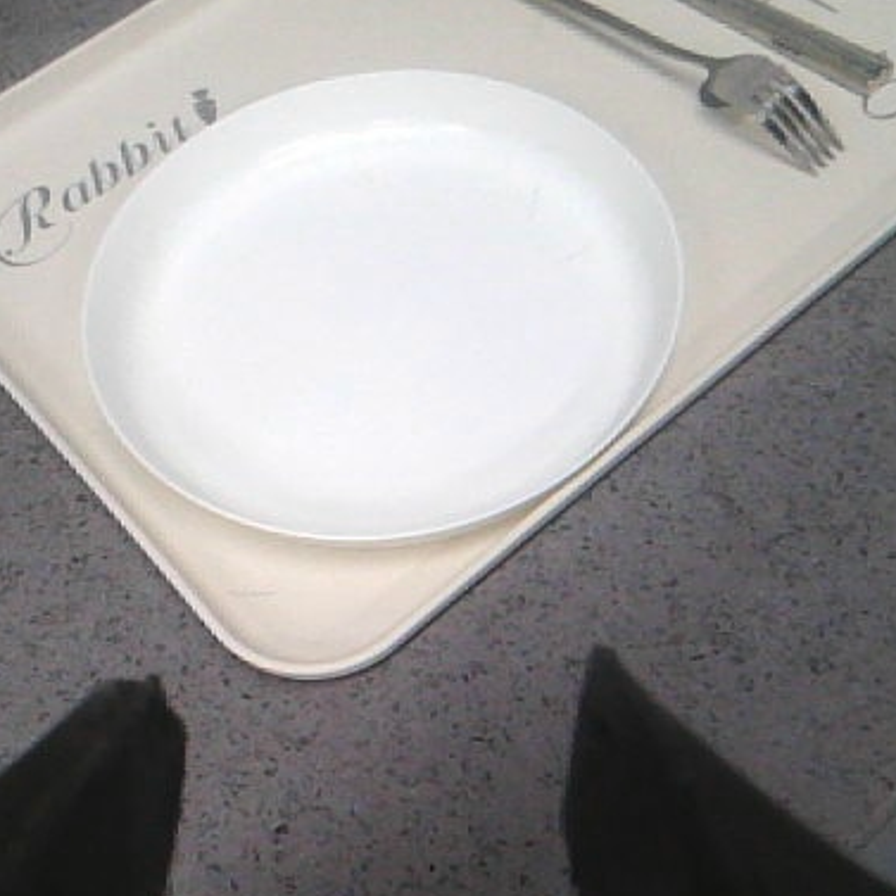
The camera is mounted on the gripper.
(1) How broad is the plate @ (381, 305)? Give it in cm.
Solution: 18.2cm
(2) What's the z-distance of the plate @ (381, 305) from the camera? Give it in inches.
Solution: 14.7in
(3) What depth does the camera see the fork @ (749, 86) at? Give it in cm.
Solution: 40.0cm
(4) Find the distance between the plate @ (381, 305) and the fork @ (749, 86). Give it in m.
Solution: 0.151m
